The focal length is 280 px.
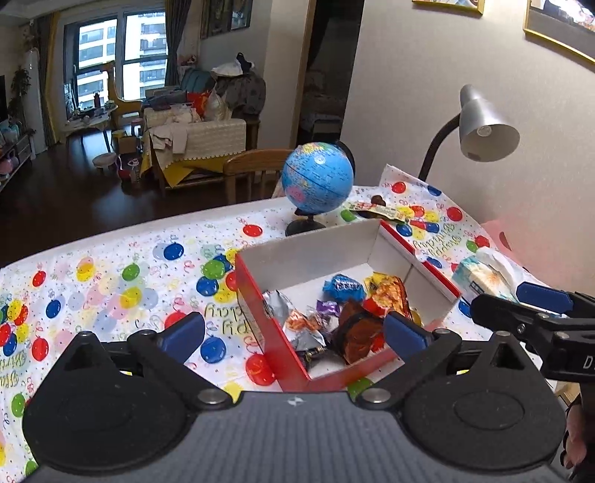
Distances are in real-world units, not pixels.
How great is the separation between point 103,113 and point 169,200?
6.769 feet

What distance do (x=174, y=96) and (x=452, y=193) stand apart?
2.668 m

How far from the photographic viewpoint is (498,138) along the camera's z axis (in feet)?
1.454

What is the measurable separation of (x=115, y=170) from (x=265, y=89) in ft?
5.772

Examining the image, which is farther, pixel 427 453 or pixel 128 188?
pixel 128 188

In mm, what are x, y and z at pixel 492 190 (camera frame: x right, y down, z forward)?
(616, -178, 697)

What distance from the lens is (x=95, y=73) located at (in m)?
2.939

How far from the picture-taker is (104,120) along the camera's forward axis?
2430 millimetres

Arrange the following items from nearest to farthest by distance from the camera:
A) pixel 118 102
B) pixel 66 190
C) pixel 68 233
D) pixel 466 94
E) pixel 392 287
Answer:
pixel 392 287
pixel 466 94
pixel 68 233
pixel 66 190
pixel 118 102

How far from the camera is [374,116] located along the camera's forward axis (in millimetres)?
1054

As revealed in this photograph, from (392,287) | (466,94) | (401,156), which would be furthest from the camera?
(401,156)

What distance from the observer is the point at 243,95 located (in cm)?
182.1

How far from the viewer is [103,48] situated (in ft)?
9.095

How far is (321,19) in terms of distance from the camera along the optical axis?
10.903 feet

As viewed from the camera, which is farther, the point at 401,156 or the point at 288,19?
the point at 288,19

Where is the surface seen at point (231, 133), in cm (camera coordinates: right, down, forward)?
(-45.9, -83.4, 187.4)

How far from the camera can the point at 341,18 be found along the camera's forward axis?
119.99 inches

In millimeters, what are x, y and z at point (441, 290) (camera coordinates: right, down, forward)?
(236, 69, 402)

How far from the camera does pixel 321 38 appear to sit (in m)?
3.706

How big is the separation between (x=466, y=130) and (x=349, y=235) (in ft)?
1.059

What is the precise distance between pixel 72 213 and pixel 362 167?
2.220 metres

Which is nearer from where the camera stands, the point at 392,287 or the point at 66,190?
the point at 392,287

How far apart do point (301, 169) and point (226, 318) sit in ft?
0.926
